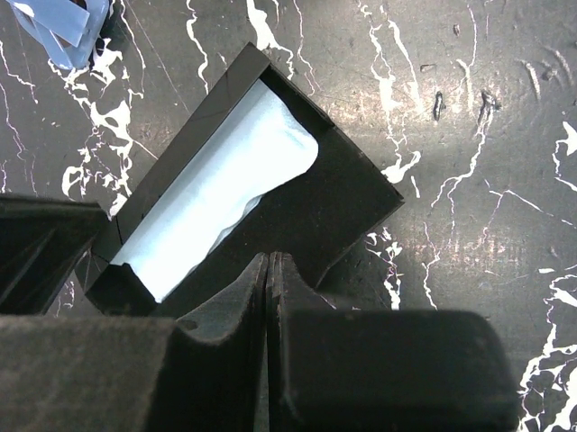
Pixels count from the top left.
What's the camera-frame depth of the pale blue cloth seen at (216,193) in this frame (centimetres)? ~18.9 cm.
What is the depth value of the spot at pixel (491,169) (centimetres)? ~16.8 cm.
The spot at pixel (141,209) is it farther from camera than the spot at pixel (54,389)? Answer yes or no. Yes.
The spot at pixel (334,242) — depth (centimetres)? ~18.8 cm.
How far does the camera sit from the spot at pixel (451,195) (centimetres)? ~17.4 cm.
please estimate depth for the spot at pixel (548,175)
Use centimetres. ~16.3 cm.
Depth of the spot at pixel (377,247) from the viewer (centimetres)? ~18.7 cm.
